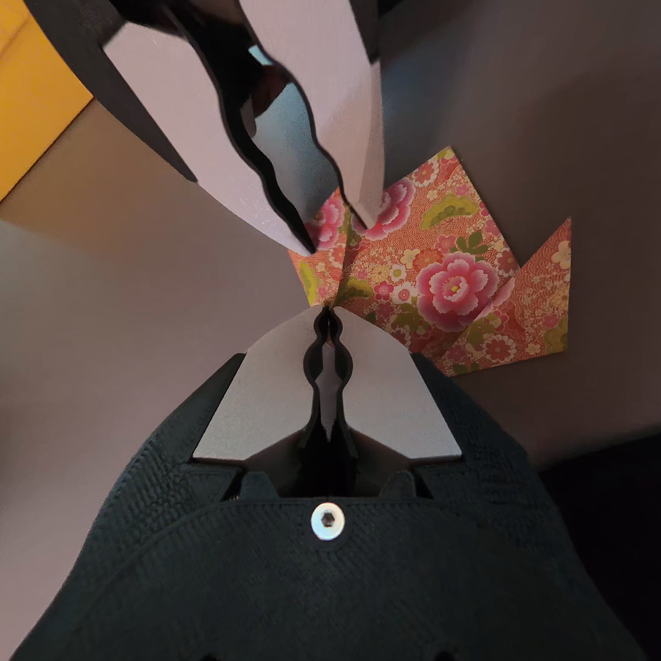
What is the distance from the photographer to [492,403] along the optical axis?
0.119 meters

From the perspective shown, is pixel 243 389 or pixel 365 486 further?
pixel 365 486

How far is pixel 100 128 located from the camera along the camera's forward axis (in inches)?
9.38

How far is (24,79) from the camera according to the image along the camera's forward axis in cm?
21.3

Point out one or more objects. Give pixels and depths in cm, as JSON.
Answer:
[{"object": "paper", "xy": [440, 272], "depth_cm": 13.0}]

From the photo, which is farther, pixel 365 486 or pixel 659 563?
pixel 365 486

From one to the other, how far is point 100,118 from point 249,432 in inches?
12.73

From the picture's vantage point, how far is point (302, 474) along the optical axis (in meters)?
0.144

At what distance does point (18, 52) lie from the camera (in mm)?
200

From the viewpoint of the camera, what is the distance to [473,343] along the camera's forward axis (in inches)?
4.73

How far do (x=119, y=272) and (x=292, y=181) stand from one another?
153 millimetres

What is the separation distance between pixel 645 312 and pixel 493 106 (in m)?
0.109

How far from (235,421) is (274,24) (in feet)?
0.362

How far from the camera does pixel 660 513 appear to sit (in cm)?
8.4

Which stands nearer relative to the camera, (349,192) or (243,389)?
(243,389)

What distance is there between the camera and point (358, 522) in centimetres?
4.9

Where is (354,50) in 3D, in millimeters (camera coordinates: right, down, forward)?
(7, -82, 81)

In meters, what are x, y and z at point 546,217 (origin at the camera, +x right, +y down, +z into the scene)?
(0.092, -0.048, 0.118)
